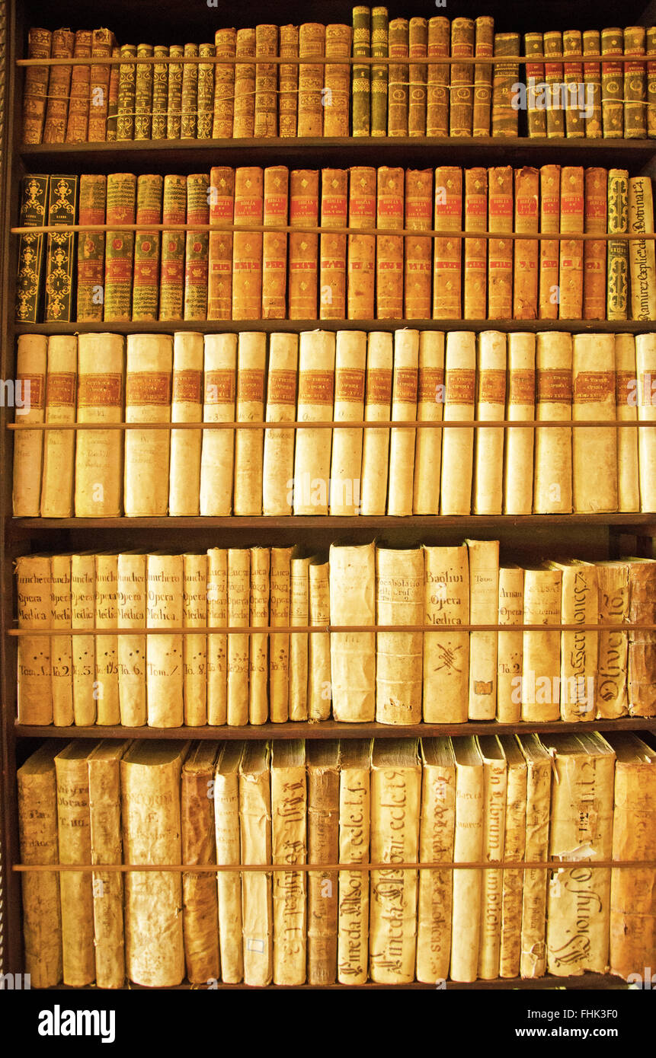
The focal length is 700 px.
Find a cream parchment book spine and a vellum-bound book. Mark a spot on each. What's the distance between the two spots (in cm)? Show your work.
Cream parchment book spine: at (152, 848), depth ≈ 98.3 cm
Vellum-bound book: at (492, 854), depth ≈ 99.2 cm
Difference in the image plane ≈ 48.1 cm
Depth difference = 99.2 − 98.3 = 0.9 cm
Straight-line distance = √(difference in the image plane² + depth difference²) = √(48.1² + 0.9²) = 48.1 cm
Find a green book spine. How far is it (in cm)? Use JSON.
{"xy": [618, 246], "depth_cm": 98.6}
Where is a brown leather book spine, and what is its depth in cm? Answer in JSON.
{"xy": [549, 243], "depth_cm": 98.3}
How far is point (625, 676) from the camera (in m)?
1.001
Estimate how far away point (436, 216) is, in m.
0.990
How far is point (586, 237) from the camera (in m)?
0.965
